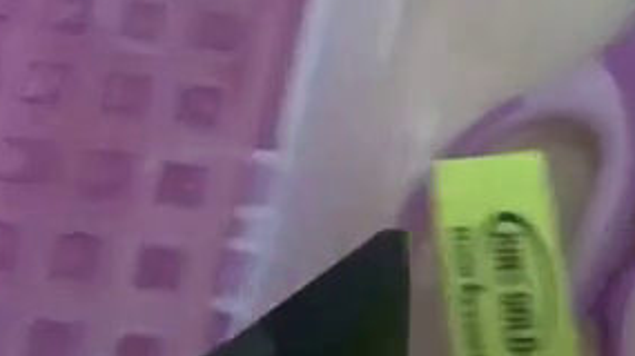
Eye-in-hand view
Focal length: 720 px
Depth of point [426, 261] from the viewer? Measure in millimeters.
130mm
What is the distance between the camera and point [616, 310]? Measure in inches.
4.8in
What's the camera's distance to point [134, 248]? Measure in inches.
6.0in
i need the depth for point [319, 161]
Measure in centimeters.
14.8cm
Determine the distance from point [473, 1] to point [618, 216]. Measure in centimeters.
5.7cm
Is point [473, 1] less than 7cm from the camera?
No
